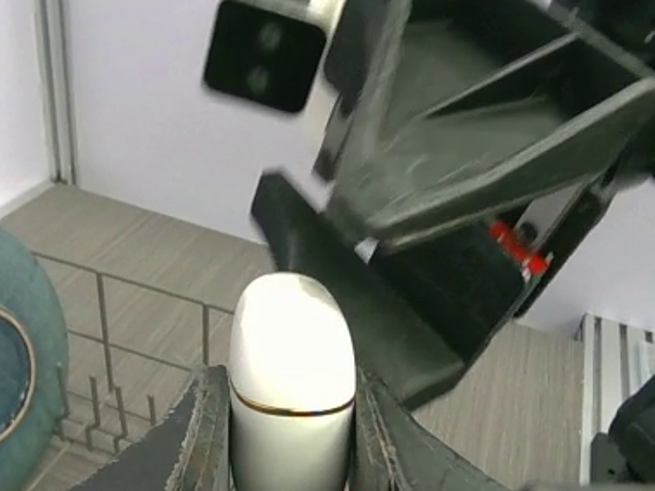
Question: How far are pixel 540,427 and pixel 458,97 from each other (centimeters)? A rough figure will do.
Answer: 57

Question: Find the depth of pixel 458,97. I need it in centimeters. A rough figure will do.
Answer: 15

Question: am i right that pixel 450,168 is further from camera than pixel 519,322
Answer yes or no.
Answer: No

Question: Where along the depth axis is pixel 540,427, counting from the camera (centimeters)? A rough figure will do.
Answer: 65

Question: Judging from the image, how far is pixel 286,82 from pixel 450,168 (centimeters)? A rough figure will do.
Answer: 14

Question: Looking at this photo, would you say pixel 286,82 is nearer to the camera than pixel 108,2? Answer yes or no.
Answer: Yes

